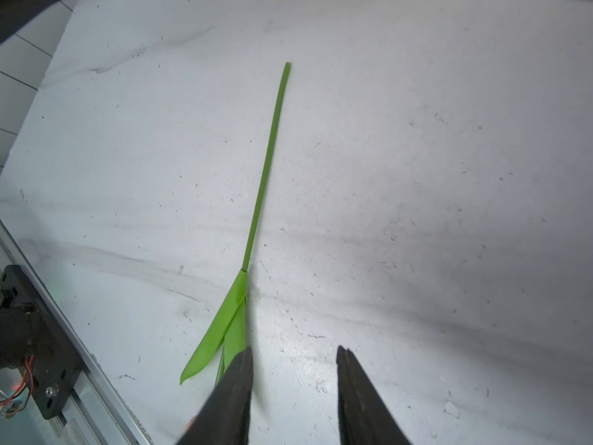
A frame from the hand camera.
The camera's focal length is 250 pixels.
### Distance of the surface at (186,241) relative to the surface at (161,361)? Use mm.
107

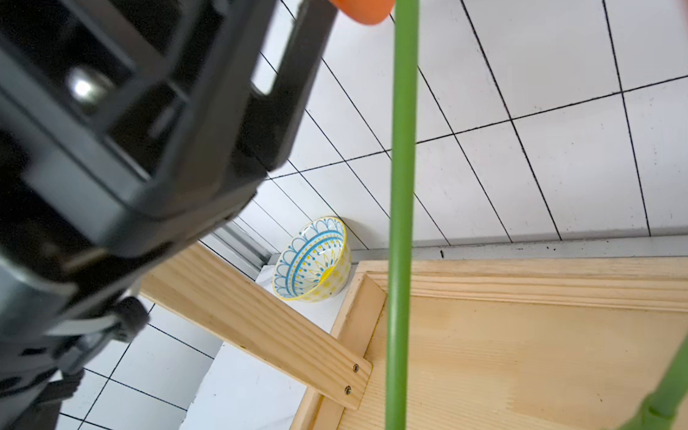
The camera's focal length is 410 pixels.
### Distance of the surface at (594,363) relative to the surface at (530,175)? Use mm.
161

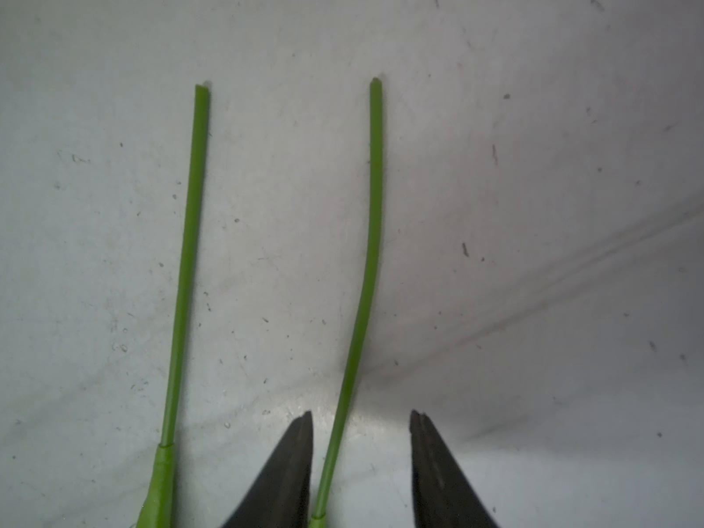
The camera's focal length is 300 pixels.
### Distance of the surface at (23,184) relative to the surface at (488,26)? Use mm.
222

